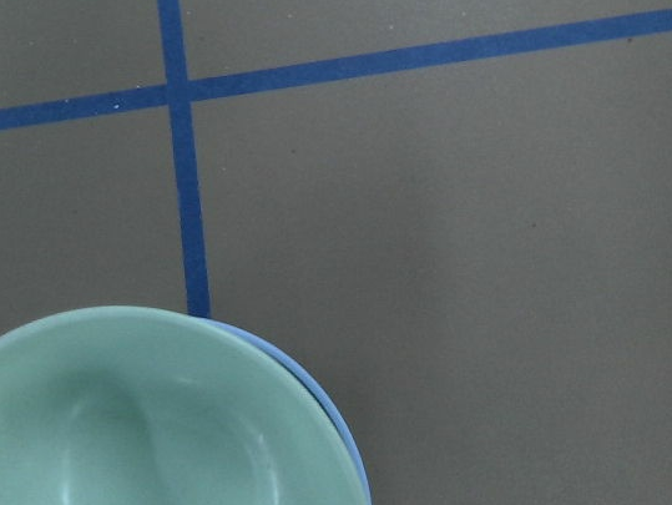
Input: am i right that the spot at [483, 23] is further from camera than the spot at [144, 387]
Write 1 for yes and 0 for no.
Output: 1
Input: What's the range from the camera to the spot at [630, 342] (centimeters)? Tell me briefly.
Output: Roughly 24.3 cm.
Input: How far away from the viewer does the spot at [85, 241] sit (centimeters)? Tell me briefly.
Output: Approximately 25.3 cm.
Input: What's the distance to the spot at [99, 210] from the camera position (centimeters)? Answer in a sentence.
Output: The depth is 25.4 cm.
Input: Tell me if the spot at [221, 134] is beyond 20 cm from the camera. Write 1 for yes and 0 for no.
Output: 1
